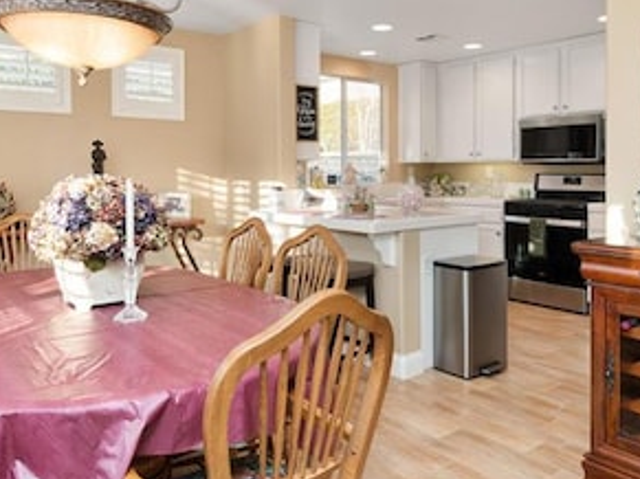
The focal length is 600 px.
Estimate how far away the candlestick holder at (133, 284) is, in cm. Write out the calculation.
Endpoints: (133, 254), (123, 324)
Actual size ≈ 23.0 cm
Apparent size = √((133 − 123)² + (324 − 254)²) = 71 px
Depth = focal length × actual size ÷ apparent size = 600 × 23.0 ÷ 71 = 194.4 cm
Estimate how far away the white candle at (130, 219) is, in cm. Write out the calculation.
Endpoints: (130, 178), (130, 262)
Actual size ≈ 26.5 cm
Apparent size = 262 − 178 = 84 px
Depth = focal length × actual size ÷ apparent size = 600 × 26.5 ÷ 84 = 189.3 cm
